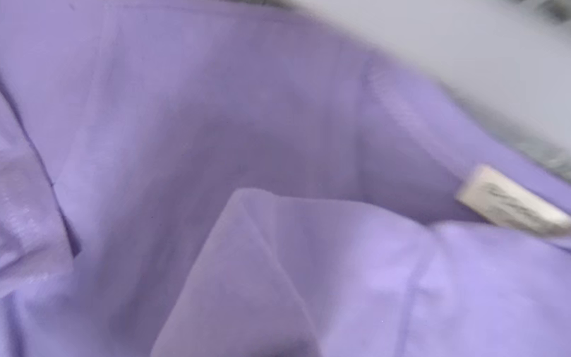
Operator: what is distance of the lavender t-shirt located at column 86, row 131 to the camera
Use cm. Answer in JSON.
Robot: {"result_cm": 20.8}
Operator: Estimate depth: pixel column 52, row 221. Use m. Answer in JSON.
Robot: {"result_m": 0.206}
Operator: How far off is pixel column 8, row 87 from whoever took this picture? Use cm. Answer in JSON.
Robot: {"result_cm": 21.4}
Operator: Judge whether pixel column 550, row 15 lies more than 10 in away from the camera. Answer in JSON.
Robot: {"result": false}
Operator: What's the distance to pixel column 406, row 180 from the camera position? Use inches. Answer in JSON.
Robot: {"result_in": 7.7}
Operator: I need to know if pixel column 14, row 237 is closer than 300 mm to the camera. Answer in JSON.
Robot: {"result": true}
